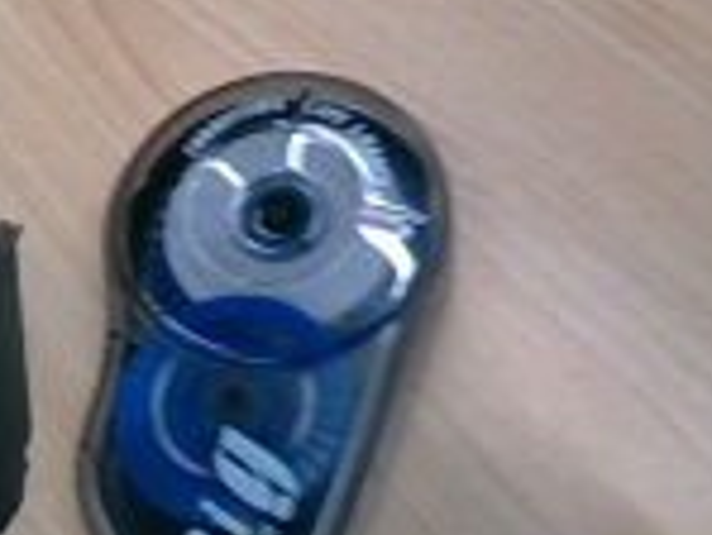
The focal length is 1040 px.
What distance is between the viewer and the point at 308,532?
127mm

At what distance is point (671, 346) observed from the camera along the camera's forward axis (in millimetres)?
144

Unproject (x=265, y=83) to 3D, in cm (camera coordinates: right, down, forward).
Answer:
(-1.3, -2.7, 15.1)

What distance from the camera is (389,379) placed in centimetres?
13.8

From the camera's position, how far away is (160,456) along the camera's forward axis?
5.12 inches

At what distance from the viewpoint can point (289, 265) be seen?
14.1cm

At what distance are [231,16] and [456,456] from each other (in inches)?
3.40

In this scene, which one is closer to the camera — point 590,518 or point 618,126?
point 590,518

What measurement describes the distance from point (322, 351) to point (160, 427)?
23 mm

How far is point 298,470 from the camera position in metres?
0.129

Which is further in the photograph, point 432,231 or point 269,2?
point 269,2

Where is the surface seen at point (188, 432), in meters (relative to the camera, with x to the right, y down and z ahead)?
(-0.021, 0.021, 0.131)

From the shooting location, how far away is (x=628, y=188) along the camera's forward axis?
156 mm

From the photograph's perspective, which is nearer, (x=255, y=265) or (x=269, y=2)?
(x=255, y=265)

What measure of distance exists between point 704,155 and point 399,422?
0.203 feet

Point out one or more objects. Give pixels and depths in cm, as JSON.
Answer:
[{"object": "flat correction tape dispenser", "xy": [265, 379], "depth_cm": 13.4}]

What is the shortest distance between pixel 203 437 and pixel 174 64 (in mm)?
72

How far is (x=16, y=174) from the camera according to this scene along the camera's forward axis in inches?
6.60
